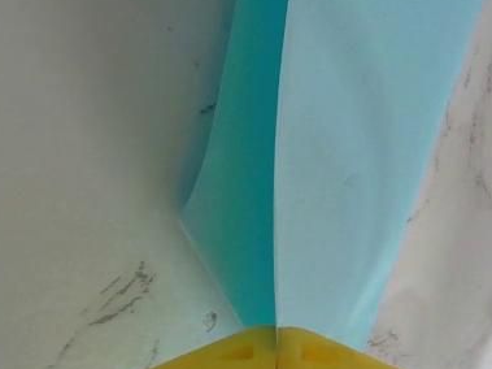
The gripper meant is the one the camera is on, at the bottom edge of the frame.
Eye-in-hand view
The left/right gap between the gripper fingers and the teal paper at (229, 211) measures 0.01 m to the left.
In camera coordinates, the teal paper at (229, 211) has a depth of 0.10 m.
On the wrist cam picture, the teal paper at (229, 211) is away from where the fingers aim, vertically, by 0.02 m up.
